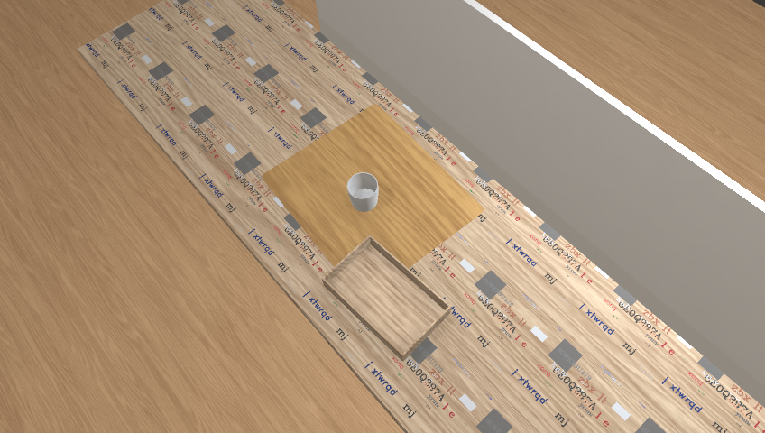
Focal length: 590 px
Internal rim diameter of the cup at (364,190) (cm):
6
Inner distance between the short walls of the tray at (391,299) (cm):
22
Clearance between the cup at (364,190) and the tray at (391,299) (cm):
7
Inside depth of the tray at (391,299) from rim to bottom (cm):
4
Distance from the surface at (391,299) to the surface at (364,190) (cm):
26
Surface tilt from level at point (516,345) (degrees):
0
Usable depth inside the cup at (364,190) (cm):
6
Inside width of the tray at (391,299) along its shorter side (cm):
13
